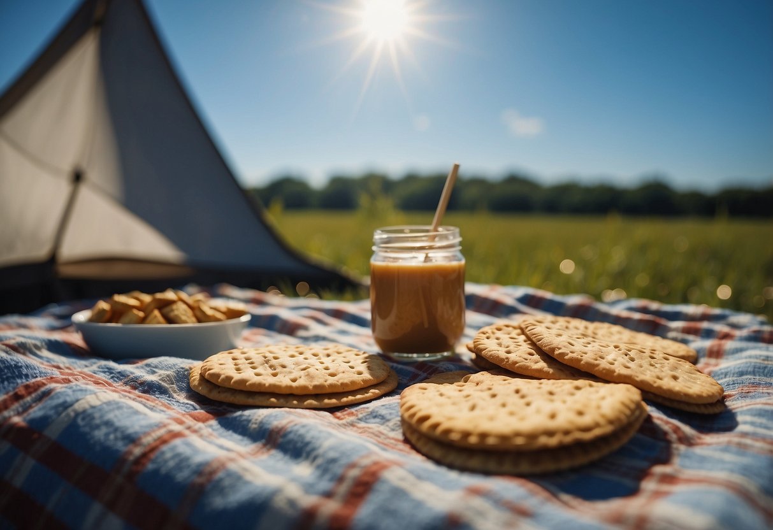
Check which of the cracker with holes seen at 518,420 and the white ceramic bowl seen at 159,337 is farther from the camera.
the white ceramic bowl
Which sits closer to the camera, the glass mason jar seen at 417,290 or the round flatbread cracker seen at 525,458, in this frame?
the round flatbread cracker
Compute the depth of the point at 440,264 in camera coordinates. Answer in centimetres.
about 60 cm
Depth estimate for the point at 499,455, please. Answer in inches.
about 16 in
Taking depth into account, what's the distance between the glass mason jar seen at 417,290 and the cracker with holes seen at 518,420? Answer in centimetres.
about 20 cm
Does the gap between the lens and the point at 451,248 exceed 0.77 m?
no
